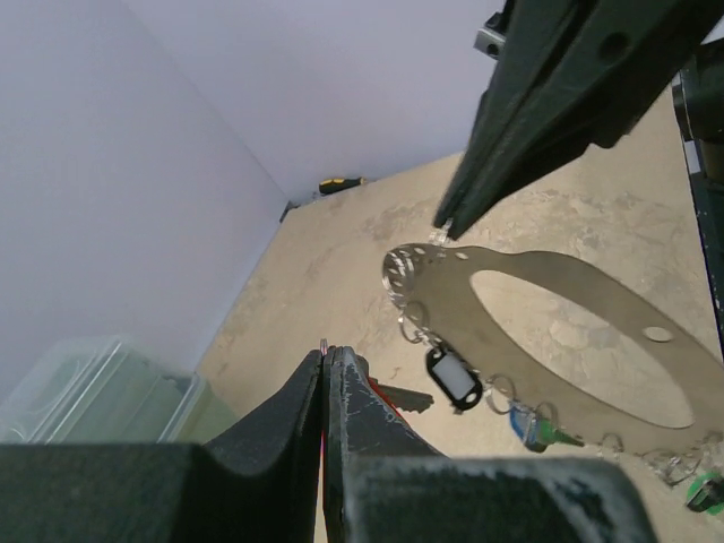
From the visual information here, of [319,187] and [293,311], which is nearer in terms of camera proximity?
[293,311]

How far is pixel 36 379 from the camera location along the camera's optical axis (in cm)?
53.8

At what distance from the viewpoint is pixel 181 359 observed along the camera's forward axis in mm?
819

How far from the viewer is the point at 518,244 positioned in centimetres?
58.5

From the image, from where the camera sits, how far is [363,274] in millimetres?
724

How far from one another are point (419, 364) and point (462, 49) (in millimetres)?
491

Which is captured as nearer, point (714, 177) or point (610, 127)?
point (610, 127)

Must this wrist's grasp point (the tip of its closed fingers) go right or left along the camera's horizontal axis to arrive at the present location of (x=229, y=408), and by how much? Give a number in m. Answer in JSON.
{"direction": "left", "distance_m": 0.150}

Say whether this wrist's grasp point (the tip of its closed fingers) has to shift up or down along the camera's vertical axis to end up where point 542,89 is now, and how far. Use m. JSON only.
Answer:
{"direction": "up", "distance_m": 0.087}

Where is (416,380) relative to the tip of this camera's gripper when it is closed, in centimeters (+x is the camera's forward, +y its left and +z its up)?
(37.8, -6.8, -9.2)

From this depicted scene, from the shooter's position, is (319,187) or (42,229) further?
(319,187)

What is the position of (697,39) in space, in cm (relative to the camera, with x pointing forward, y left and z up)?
(16.7, -11.5, 7.9)

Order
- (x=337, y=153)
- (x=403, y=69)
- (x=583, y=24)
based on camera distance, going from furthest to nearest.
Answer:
(x=337, y=153) → (x=403, y=69) → (x=583, y=24)

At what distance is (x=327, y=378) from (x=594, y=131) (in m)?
0.156

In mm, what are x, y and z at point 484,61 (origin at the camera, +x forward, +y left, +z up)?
(742, -186, 319)

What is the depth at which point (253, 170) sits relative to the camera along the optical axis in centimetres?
103.2

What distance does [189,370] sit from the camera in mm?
828

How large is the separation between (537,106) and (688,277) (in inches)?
14.24

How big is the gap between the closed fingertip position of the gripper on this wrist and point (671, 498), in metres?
0.315

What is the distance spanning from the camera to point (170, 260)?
834 mm

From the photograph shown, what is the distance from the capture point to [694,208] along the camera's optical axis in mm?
484

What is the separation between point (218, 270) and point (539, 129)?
81.8 cm

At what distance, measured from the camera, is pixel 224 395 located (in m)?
0.707

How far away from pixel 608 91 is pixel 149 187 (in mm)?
792

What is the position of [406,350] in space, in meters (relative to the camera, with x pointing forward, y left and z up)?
(0.567, -0.051, -0.091)

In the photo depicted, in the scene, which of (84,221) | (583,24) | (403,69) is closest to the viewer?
(583,24)

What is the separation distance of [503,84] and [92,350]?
497 mm
